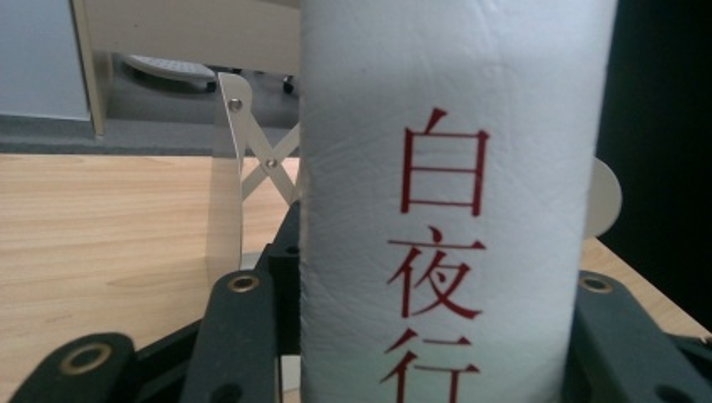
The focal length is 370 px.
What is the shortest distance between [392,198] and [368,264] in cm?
1.2

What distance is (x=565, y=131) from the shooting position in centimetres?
5.3

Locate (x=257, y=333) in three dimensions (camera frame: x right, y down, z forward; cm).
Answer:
(-1.7, 2.2, 6.1)

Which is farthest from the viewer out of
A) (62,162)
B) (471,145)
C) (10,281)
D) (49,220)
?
(62,162)

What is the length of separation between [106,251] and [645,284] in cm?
66.1

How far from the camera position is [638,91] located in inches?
33.84

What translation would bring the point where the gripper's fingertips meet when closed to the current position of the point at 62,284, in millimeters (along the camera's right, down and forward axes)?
(-230, 55, 159)

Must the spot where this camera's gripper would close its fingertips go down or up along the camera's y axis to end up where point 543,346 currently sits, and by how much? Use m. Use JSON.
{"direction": "down", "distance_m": 0.017}

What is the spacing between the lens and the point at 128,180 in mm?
376

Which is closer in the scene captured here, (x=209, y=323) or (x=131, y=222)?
(x=209, y=323)

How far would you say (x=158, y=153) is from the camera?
131.0 centimetres

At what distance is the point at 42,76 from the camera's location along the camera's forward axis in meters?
1.117

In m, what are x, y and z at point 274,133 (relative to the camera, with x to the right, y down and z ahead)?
(-0.361, -0.303, 1.613)

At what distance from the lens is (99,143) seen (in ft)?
4.141

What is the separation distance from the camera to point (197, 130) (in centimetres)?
149.8

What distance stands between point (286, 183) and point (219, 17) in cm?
118.0

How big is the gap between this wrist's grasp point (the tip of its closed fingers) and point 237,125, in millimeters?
188

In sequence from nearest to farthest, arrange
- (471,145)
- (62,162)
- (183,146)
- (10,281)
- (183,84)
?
(471,145) → (10,281) → (62,162) → (183,146) → (183,84)

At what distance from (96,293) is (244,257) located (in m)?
0.116

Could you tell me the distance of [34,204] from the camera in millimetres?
321

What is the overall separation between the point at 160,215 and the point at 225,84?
7.00 inches

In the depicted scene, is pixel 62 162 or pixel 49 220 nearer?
pixel 49 220

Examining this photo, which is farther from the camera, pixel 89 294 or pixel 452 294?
pixel 89 294

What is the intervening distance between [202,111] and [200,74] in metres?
0.189

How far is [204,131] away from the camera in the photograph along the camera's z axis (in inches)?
59.18

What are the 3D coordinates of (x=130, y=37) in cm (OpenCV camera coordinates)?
(-74.6, -54.1, 119.2)

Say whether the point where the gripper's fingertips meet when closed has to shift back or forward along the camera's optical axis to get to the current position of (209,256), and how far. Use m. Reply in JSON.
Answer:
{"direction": "forward", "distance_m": 0.197}
